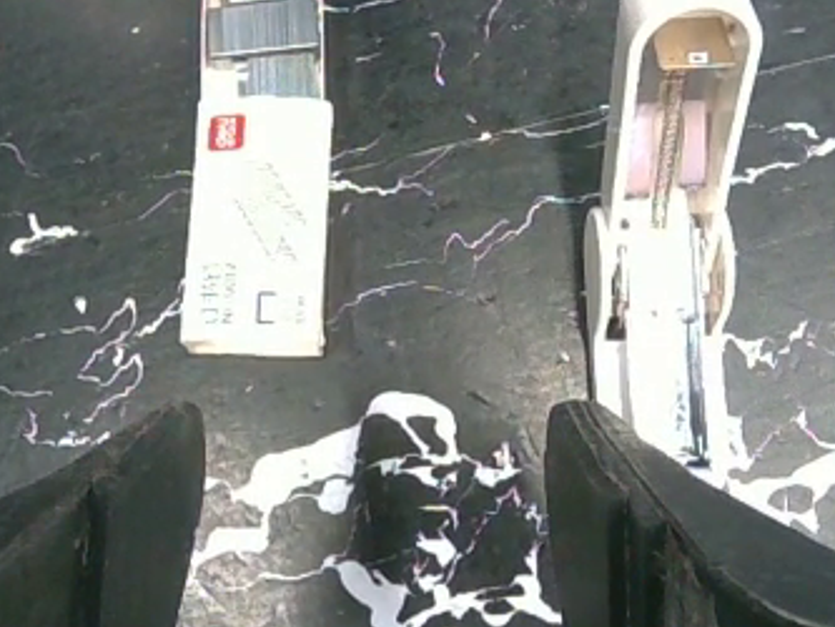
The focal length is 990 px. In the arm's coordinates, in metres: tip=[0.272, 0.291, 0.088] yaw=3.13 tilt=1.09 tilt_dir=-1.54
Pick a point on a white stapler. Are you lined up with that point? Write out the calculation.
White stapler: pixel (658, 254)
Where the gripper would land if lowered vertically: (403, 450)
Error right in the image ≈ 0.054 m
Error up in the image ≈ 0.038 m
Image right, in the arm's axes = (cos(yaw), sin(yaw)) = (cos(3.13), sin(3.13)) = (-1.000, 0.012)
Image up, in the arm's axes = (-sin(yaw), cos(yaw)) = (-0.012, -1.000)
Move = error right × image right + error up × image up = 0.054 × (-1.000, 0.012) + 0.038 × (-0.012, -1.000) = (-0.054, -0.037) m
New position = tip + move = (0.272, 0.291) + (-0.054, -0.037) = (0.218, 0.254) m
Distance to move = √((-0.054)² + (-0.037)²) = 0.065 m
Lined up (within 0.02 m)? 0.065 ≥ 0.02, so no
